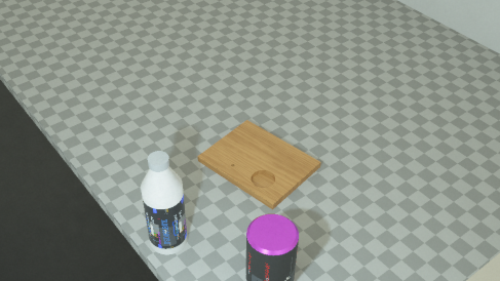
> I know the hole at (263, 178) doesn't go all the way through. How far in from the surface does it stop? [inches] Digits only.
0.4
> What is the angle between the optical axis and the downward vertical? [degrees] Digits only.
48
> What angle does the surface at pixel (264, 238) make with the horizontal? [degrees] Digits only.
0
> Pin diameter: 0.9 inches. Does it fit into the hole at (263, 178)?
Yep
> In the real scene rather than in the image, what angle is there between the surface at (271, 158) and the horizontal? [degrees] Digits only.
0
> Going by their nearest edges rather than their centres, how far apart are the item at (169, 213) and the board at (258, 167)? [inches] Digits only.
5.2
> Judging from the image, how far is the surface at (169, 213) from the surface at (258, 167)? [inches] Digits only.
9.5
